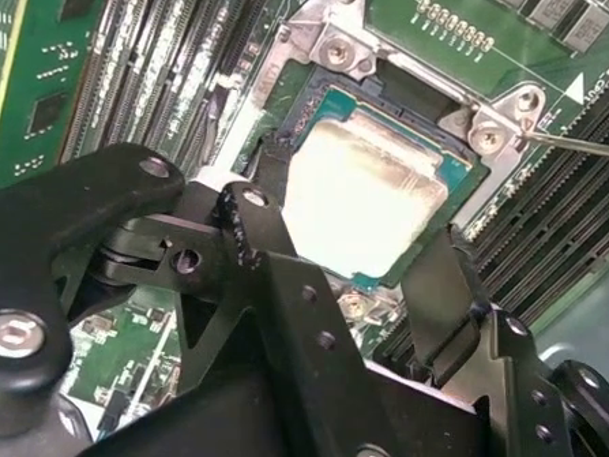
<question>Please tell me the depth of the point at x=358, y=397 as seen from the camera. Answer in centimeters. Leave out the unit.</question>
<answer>7.1</answer>
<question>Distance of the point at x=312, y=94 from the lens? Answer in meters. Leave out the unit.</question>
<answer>0.142</answer>
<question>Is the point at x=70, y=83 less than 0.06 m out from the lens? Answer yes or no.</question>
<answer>no</answer>
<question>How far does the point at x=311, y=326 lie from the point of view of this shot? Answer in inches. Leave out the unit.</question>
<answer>3.1</answer>
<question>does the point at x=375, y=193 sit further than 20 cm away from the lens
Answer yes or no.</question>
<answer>no</answer>
